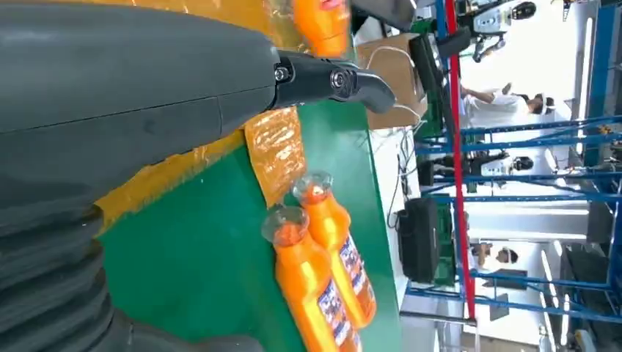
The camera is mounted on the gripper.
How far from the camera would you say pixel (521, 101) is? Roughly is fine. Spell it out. Nine feet
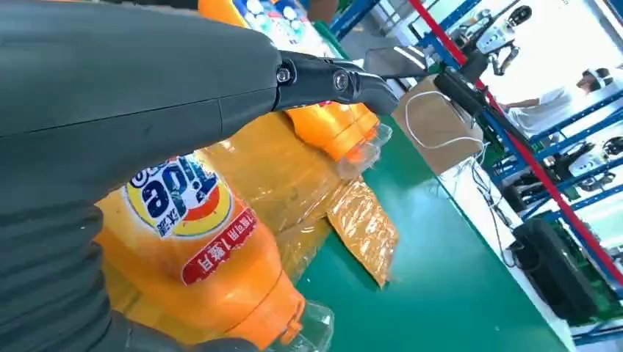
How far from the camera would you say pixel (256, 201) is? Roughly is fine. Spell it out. One foot
